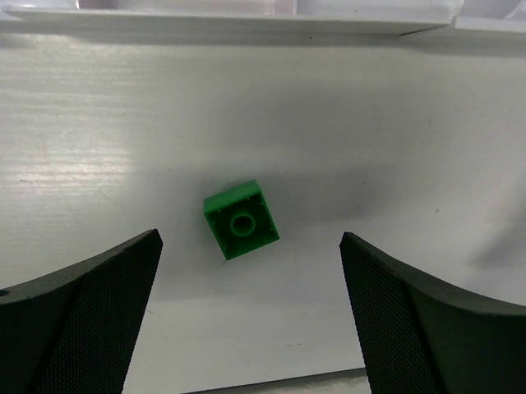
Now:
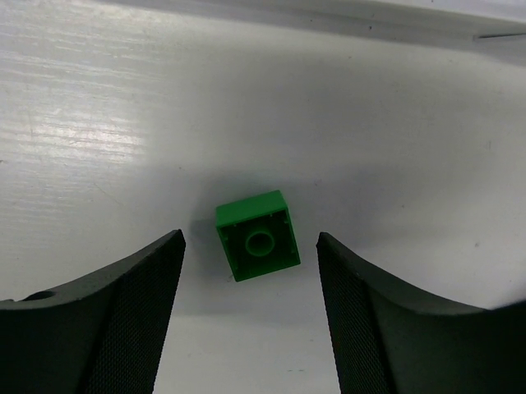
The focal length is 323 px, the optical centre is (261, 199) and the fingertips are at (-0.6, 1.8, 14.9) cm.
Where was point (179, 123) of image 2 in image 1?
[164, 133]
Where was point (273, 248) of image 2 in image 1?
[254, 227]
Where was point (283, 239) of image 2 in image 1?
[262, 219]
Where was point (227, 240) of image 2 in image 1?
[214, 224]
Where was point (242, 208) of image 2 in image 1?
[224, 196]
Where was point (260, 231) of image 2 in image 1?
[242, 214]
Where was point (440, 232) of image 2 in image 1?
[403, 203]
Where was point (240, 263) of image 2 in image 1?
[228, 243]
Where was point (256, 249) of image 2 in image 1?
[240, 230]
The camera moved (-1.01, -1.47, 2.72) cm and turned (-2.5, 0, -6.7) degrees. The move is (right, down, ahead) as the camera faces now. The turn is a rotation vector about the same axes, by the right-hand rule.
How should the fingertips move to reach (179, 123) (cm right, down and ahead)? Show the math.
Match in image 1: (164, 133)
Lens distortion: small
Without the rotation = (164, 133) rotated by (2.5, 0, 6.7) degrees = (172, 107)
Parallax in y = 107 − 123 = -16 px
Pixels from centre = 107 − 199 = -92 px
Depth = (focal length × move down − pixels from centre × move ahead) / parallax = (323 × (-1.47) − (-92) × 2.72) / (-16) = (-474.81 − (-250.24)) / (-16) = -224.57 / (-16) = 14.0 cm
Right of the camera = (x − centre x) × depth / focal length = (179 − 261) × 14.0 / 323 = -3.6 cm
Down from the camera = (y − centre y) × depth / focal length = (123 − 199) × 14.0 / 323 = -3.3 cm
From the fingertips = (right, down, depth) − fingertips = (-3.6, -3.3, 14.0) − (-0.6, 1.8, 14.9) = (-3.0, -5.1, -0.9) cm
Would the fingertips close on that exact spot? no
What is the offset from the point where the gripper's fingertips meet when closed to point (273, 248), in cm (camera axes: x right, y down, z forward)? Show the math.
Match in image 1: (254, 227)
Lens distortion: small
Without the rotation = (254, 227) rotated by (2.5, 0, 6.7) degrees = (252, 212)
Parallax in y = 212 − 248 = -36 px
Pixels from centre = 212 − 199 = 13 px
Depth = (focal length × move down − pixels from centre × move ahead) / parallax = (323 × (-1.47) − 13 × 2.72) / (-36) = (-474.81 − 35.36) / (-36) = -510.17 / (-36) = 14.2 cm
Right of the camera = (x − centre x) × depth / focal length = (273 − 261) × 14.2 / 323 = 0.5 cm
Down from the camera = (y − centre y) × depth / focal length = (248 − 199) × 14.2 / 323 = 2.2 cm
From the fingertips = (right, down, depth) − fingertips = (0.5, 2.2, 14.2) − (-0.6, 1.8, 14.9) = (1.1, 0.4, -0.7) cm
Would the fingertips close on that exact spot? yes
